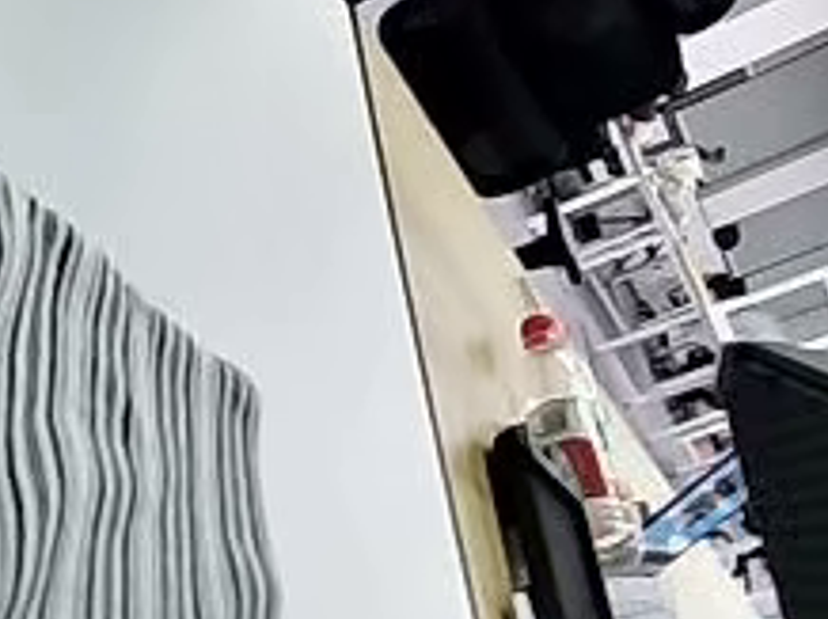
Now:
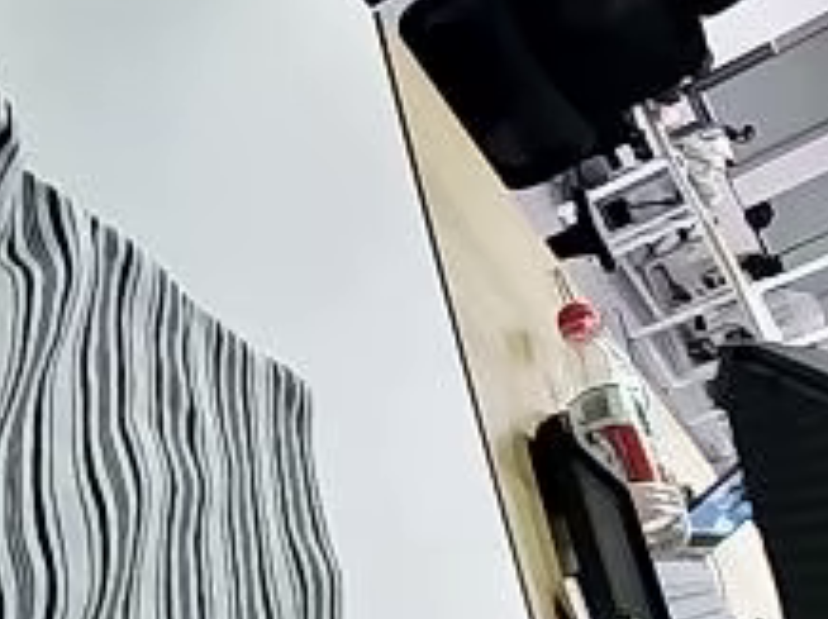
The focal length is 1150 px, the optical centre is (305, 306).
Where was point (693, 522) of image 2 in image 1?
[646, 539]
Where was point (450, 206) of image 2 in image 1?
[417, 211]
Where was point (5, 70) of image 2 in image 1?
out of view
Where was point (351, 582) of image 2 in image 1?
[289, 595]
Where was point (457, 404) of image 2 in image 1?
[413, 411]
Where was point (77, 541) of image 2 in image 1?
out of view
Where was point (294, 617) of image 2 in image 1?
out of view
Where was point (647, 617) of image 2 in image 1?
out of view
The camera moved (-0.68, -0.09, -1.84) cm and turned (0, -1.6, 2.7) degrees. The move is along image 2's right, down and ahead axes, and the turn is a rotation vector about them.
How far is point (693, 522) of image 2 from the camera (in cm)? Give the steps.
Match in image 1: (646, 539)
Lens distortion: small
Corrected for the turn = (646, 539) rotated by (0, 1.6, -2.7) degrees = (692, 524)
Disparity in y = 524 − 522 = 2 px, too small to triangulate
Depth by eye ≈ 91.0 cm
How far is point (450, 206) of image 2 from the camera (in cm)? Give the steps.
Match in image 1: (417, 211)
Lens distortion: small
Corrected for the turn = (417, 211) rotated by (0, 1.6, -2.7) degrees = (445, 205)
Disparity in x = 445 − 450 = -5 px, too small to triangulate
Depth by eye ≈ 83.8 cm
